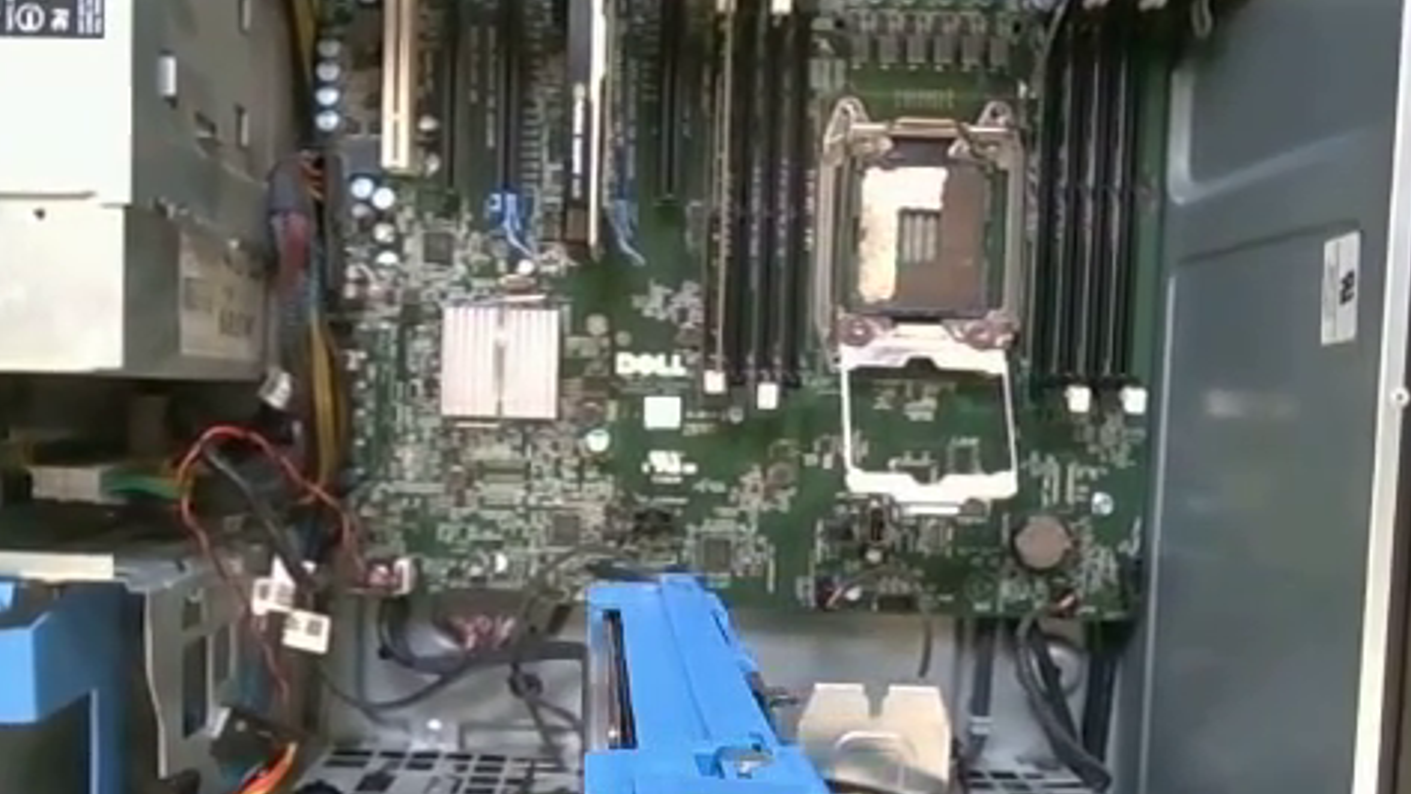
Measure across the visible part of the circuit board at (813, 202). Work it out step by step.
Real size ≈ 31.1 cm
Edges: (340, 186), (1160, 215)
Size in the image = √((1160 − 340)² + (215 − 186)²) = 821 px
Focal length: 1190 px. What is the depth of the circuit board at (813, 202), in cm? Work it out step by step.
Depth = focal length × real size / size in the image = 1190 × 31.1 / 821 = 45.1 cm
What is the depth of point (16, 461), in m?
0.356
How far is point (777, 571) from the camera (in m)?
0.457
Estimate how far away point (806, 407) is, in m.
0.451
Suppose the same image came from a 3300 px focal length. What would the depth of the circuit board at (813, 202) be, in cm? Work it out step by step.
Depth = focal length × real size / size in the image = 3300 × 31.1 / 821 = 125.0 cm
